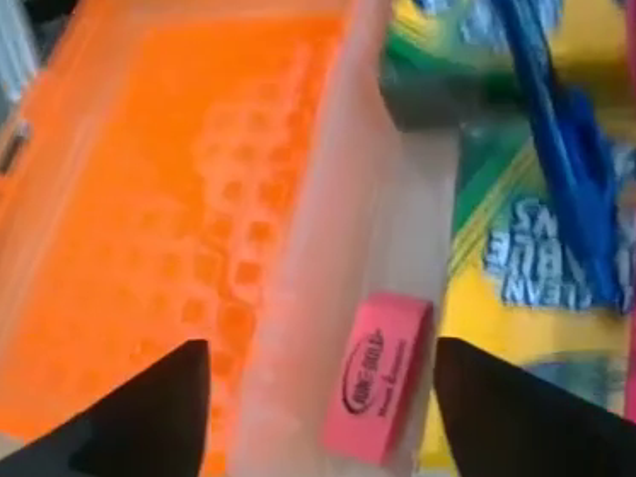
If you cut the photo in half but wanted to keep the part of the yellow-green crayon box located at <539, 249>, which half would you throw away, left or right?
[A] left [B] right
A
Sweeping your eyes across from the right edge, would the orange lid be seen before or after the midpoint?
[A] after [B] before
A
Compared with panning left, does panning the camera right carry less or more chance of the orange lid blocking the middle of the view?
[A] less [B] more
A
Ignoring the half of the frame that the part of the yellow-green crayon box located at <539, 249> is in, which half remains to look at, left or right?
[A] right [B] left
B
